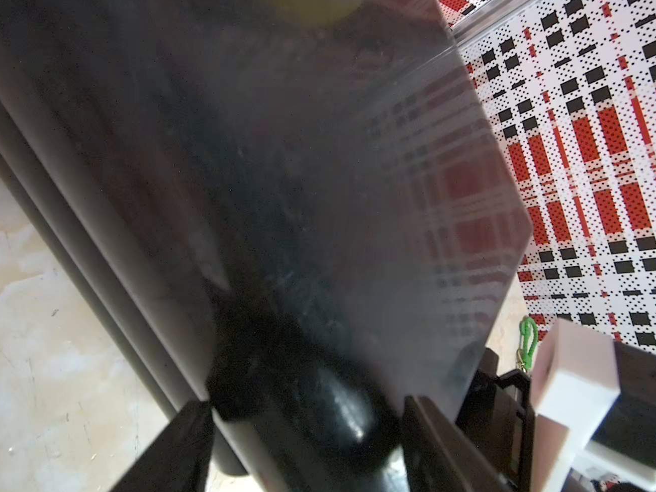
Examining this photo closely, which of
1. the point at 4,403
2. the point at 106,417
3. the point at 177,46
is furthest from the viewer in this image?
the point at 106,417

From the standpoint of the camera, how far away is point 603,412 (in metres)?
0.139

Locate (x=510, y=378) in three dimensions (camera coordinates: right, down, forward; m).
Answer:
(0.110, 0.075, 0.221)

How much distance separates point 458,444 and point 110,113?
10.6 cm

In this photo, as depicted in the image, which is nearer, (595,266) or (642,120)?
(642,120)

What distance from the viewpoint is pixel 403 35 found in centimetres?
14.9

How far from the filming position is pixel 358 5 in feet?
0.424

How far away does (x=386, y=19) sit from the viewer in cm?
14.2

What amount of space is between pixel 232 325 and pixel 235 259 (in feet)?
0.050

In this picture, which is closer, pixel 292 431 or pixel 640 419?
pixel 292 431

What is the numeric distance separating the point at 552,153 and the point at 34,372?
29.09 inches

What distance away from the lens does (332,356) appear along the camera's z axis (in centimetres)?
9.2

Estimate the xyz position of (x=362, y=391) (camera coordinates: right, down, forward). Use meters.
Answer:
(0.009, 0.037, 0.096)

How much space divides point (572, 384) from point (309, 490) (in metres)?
0.116

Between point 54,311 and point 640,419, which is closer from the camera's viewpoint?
point 640,419

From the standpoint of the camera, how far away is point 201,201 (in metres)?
0.080

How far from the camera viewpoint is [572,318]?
2.149ft

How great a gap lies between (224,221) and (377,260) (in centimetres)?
5.2

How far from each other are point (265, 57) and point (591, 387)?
0.533 ft

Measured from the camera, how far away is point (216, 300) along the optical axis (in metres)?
0.082

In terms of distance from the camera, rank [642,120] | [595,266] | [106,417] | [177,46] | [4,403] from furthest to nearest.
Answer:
[595,266] > [642,120] > [106,417] > [4,403] > [177,46]

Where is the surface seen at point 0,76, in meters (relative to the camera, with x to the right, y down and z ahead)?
(-0.083, -0.040, 0.077)

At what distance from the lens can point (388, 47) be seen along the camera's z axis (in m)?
0.140
